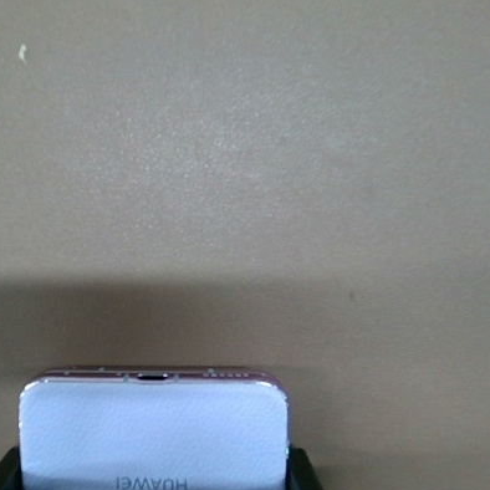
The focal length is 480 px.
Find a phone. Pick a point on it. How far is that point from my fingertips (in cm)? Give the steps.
Where the fingertips would meet: pixel (156, 465), depth ~ 16.4 cm
Phone: pixel (153, 466), depth ~ 13.0 cm
Forward = object depth - fingertip depth = 13.0 - 16.4 = -3.4 cm
Right of the fingertips ~ 0.1 cm
Down from the fingertips ~ -1.3 cm
Total distance = sqrt(forward**2 + right**2 + down**2) = sqrt((-3.4)**2 + 0.1**2 + (-1.3)**2) = 3.6 cm
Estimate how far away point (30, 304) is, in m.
0.14
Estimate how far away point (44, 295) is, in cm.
14.1
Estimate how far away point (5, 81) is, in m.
0.14
